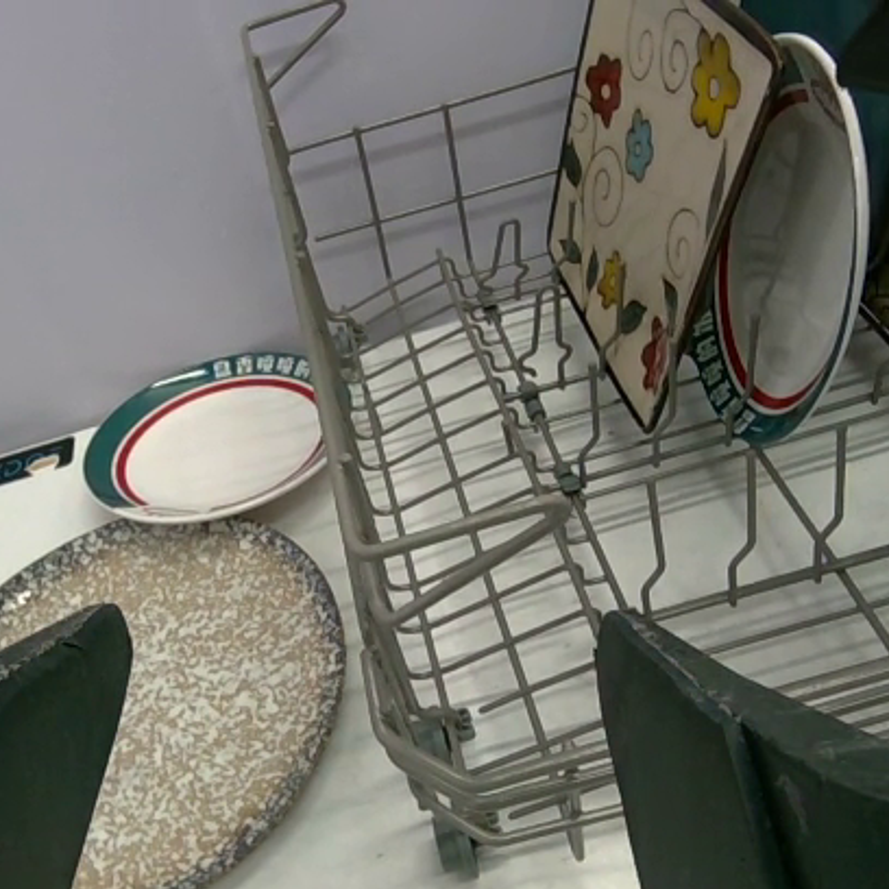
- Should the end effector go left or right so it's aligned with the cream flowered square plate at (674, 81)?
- Right
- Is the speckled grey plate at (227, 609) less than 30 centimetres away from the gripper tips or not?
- No
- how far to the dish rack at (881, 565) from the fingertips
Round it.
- 40 centimetres
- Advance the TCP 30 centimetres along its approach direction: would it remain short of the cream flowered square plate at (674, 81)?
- Yes
